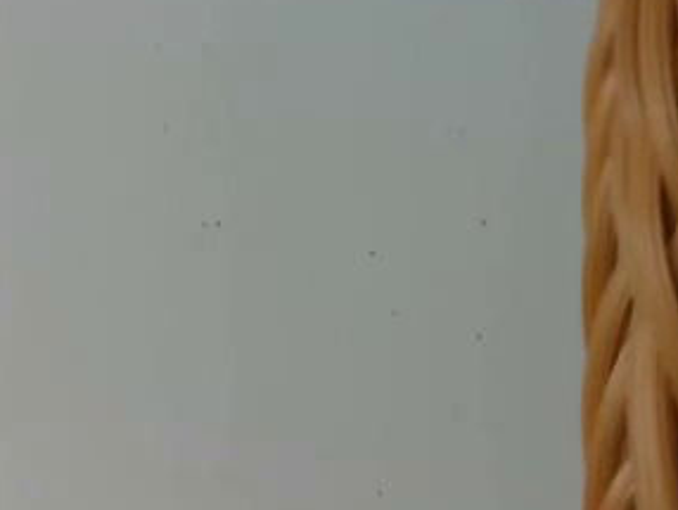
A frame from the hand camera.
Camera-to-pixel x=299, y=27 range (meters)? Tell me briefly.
Depth: 0.295 meters.
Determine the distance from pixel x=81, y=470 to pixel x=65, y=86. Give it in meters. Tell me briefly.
Looks like 0.073 meters.
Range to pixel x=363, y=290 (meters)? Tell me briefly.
It's about 0.298 meters away.
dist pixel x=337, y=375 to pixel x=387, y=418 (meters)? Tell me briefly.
~0.014 meters
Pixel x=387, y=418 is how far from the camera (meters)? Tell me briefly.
Roughly 0.299 meters.
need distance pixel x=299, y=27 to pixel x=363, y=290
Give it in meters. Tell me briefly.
approx 0.055 meters
